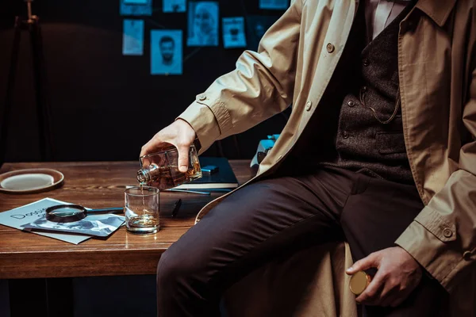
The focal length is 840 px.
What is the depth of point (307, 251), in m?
1.584
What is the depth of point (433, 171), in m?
1.524
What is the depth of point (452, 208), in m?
1.447
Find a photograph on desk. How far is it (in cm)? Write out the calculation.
Position in the image: (81, 225)
Opposite edges: (22, 227), (123, 223)
Apparent size = √((123 - 22)² + (227 - 223)²) = 101 px
True size ≈ 19.7 cm
Depth = focal length · true size / apparent size = 840 · 19.7 / 101 = 163.8 cm
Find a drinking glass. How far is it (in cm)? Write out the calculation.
Position in the image: (142, 209)
Opposite edges: (141, 187), (143, 233)
Apparent size = √((143 - 141)² + (233 - 187)²) = 46 px
True size ≈ 8.9 cm
Depth = focal length · true size / apparent size = 840 · 8.9 / 46 = 162.5 cm
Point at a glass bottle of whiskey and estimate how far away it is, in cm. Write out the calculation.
Position in the image: (167, 169)
Opposite edges: (137, 173), (199, 164)
Apparent size = √((199 - 137)² + (173 - 164)²) = 63 px
True size ≈ 12.2 cm
Depth = focal length · true size / apparent size = 840 · 12.2 / 63 = 162.7 cm
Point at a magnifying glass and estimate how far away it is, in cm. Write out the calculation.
Position in the image: (74, 212)
Opposite edges: (46, 214), (123, 209)
Apparent size = √((123 - 46)² + (214 - 209)²) = 77 px
True size ≈ 15.4 cm
Depth = focal length · true size / apparent size = 840 · 15.4 / 77 = 168.0 cm
